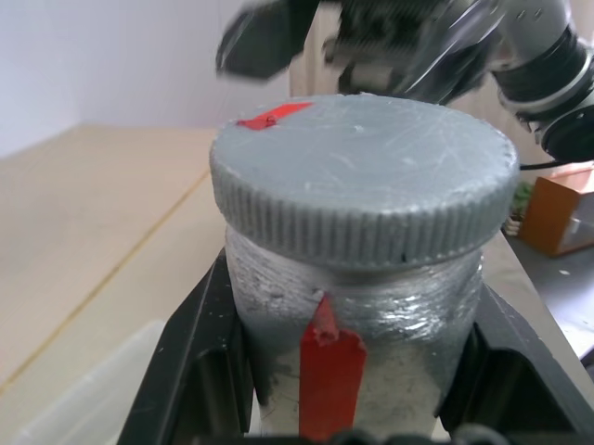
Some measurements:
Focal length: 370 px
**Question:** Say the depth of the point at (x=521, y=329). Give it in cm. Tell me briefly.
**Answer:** From the viewpoint of this photo, the point at (x=521, y=329) is 6.4 centimetres away.

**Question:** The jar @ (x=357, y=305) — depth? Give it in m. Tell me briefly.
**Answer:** Along the camera's viewing axis, the jar @ (x=357, y=305) is 0.054 metres out.

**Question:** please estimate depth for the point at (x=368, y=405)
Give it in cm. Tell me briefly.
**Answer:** The point at (x=368, y=405) lies at roughly 6.2 centimetres from the camera.

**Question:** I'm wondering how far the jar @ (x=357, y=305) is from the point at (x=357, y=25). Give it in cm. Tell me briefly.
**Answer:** A string stretched from the point at (x=357, y=25) to the jar @ (x=357, y=305) would measure 12.5 centimetres.

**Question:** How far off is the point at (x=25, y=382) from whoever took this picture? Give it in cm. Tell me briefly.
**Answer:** Looking through the camera, the point at (x=25, y=382) is about 24.6 centimetres away.

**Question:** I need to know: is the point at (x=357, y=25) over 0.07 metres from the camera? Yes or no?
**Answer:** yes

